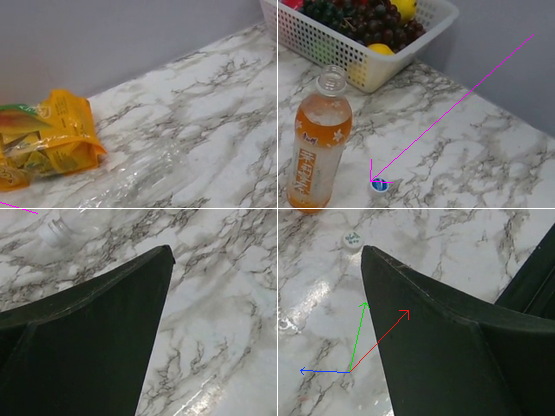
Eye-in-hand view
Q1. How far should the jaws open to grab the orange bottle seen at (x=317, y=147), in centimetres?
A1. 5.8

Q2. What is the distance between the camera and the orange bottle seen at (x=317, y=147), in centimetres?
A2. 37.7

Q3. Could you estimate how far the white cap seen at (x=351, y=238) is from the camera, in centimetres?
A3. 47.3

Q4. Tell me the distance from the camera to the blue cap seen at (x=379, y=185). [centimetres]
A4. 52.1

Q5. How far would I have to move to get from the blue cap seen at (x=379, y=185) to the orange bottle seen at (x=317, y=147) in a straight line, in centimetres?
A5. 18.3

